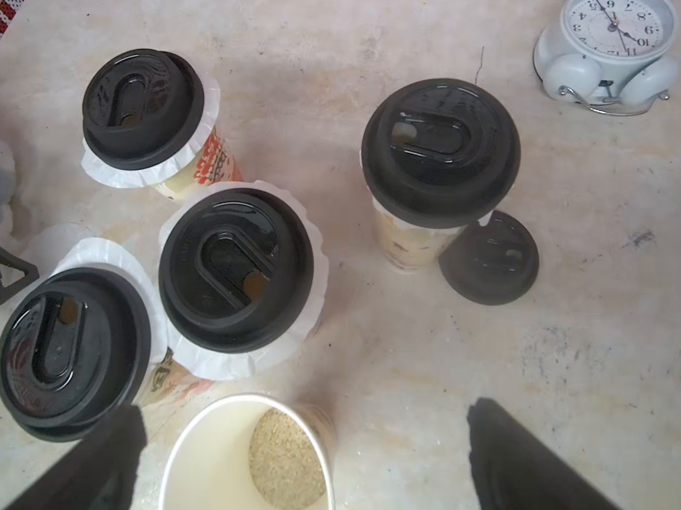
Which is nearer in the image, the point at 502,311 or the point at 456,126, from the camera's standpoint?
the point at 456,126

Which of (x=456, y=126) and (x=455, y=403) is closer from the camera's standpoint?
(x=456, y=126)

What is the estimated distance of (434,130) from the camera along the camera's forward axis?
8.36 inches

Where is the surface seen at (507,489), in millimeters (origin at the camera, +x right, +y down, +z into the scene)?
(37, 49, 89)

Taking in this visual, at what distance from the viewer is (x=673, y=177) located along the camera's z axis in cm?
39.4

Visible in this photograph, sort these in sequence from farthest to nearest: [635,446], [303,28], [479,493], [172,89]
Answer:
[303,28], [635,446], [172,89], [479,493]

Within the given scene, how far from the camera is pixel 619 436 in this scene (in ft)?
1.096

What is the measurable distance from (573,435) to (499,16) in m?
0.443

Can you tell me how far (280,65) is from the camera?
1.521ft

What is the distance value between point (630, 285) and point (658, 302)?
0.95 inches

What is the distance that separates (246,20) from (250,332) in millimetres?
474

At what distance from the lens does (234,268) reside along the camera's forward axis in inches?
7.52

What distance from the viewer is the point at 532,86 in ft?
1.417

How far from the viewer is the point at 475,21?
1.524 ft

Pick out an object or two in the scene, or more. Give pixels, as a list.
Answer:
- unlidded milk tea cup (228, 492)

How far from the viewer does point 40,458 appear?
13.49 inches

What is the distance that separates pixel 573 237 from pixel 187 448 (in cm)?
38.1

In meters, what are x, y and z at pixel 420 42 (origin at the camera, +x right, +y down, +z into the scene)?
(0.100, -0.256, 0.460)
